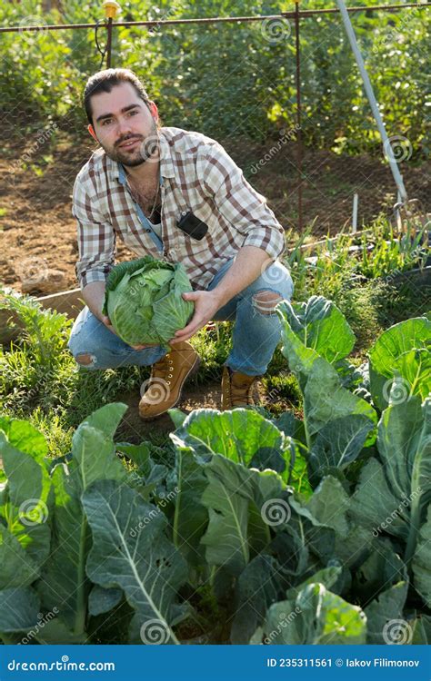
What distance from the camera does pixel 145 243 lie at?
350 cm

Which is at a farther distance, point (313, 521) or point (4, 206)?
point (4, 206)

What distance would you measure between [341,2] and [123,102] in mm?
2211

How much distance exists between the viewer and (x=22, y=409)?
146 inches

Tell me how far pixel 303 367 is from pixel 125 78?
62.7 inches

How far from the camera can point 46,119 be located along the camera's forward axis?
6.65 m

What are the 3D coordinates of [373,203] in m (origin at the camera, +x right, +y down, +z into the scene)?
(1.07, -0.92, 5.59)

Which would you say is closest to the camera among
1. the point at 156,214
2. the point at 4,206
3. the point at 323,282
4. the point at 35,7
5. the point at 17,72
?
the point at 156,214

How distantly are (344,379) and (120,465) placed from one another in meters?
0.76

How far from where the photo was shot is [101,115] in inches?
124

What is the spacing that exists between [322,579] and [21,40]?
6.22 meters

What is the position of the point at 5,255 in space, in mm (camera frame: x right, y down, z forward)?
(-1273, -514, 5000)

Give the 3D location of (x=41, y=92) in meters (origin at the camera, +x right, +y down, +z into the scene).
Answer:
(-1.39, -1.99, 6.61)

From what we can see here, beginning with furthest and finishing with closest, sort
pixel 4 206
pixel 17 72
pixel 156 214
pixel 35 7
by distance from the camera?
pixel 35 7
pixel 17 72
pixel 4 206
pixel 156 214

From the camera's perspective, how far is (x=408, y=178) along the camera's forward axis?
5875mm

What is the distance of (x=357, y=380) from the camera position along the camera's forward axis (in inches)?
95.2

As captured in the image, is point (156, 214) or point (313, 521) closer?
point (313, 521)

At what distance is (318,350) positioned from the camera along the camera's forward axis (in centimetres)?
240

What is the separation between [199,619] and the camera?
2018 millimetres

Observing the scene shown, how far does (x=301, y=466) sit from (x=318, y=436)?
94 millimetres

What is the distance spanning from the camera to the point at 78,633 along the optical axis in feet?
6.41

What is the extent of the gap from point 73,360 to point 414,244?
6.32ft

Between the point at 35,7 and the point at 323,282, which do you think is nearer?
the point at 323,282
